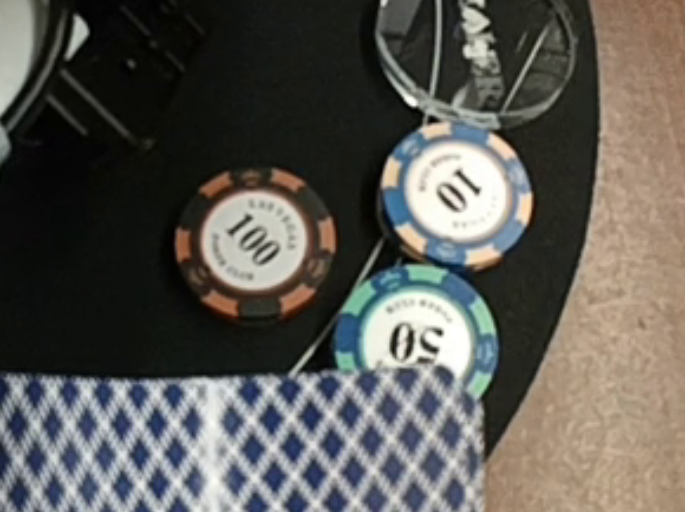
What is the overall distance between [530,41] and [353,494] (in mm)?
188

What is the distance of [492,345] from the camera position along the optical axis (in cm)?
19.2

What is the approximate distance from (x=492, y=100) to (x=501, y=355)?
71 millimetres

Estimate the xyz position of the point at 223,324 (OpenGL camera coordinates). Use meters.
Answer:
(-0.030, -0.017, -0.199)

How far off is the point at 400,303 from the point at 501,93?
7.1 cm

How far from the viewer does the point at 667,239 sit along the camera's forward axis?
21.7 centimetres

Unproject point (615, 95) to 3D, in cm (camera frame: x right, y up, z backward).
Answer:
(8.4, 4.8, -23.1)

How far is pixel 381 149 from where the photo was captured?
0.216m

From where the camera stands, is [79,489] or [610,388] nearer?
[79,489]

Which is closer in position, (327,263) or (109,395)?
(109,395)

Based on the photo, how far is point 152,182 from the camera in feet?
0.688

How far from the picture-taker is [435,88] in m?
0.220

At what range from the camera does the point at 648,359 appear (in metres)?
0.206

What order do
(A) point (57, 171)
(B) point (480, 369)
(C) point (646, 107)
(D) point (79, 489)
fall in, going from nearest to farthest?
(D) point (79, 489), (B) point (480, 369), (A) point (57, 171), (C) point (646, 107)

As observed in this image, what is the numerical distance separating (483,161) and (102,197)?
4.02 inches

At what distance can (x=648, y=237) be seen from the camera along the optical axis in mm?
217

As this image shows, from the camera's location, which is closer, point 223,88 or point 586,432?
point 586,432

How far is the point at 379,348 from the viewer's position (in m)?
0.189

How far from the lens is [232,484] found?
6.6 cm

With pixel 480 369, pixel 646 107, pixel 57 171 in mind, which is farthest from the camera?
pixel 646 107

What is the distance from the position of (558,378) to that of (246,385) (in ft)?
0.494

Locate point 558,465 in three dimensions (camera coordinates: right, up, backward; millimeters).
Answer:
(56, -53, -195)

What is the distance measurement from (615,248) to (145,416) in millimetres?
177
